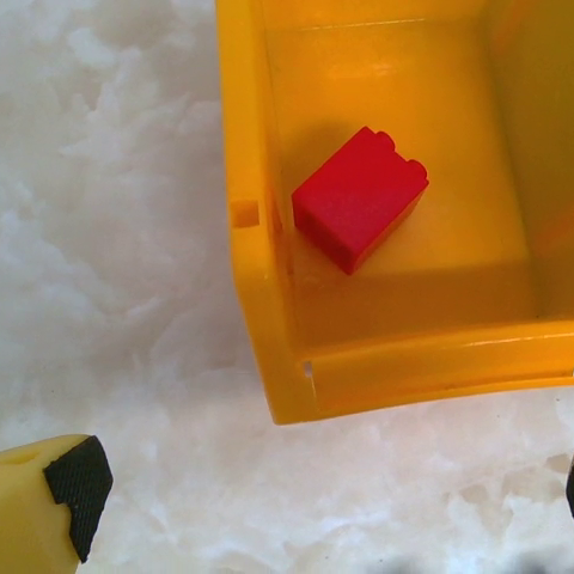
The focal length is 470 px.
<question>How far left or right should I steer the arm to line up with the orange bin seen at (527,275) in centimetres?</question>
<answer>8 right</answer>
<question>With 18 cm more along my pointing direction, would I still be short of the orange bin? Reply YES or NO.</question>
<answer>NO</answer>
<question>How far is the red lego from the end effector fingertips in centimetres? Leave out the unit.</question>
<answer>10</answer>
